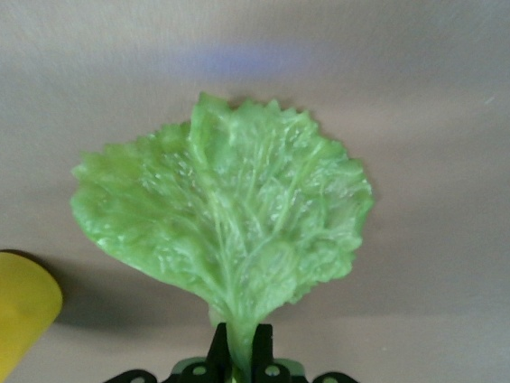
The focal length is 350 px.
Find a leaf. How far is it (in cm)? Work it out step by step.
Position in the image: (227, 212)
Edge pixels: (155, 279), (308, 114)
Span in pixels = sqrt((308 - 155)^2 + (279 - 114)^2) = 225 px
Real span ≈ 9.0 cm
Depth = focal length * real span / span in pixels = 350 * 9.0 / 225 = 14.0 cm
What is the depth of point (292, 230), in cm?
14.0
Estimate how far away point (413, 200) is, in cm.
14.6
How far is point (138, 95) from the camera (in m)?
0.131
